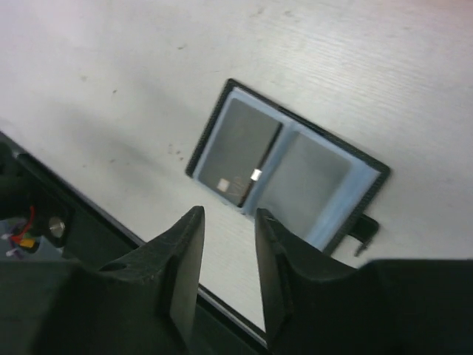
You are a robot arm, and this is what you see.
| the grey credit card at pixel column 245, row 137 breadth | 5.2 cm |
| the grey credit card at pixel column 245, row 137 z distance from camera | 26.2 cm |
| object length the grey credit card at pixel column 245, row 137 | 8.7 cm |
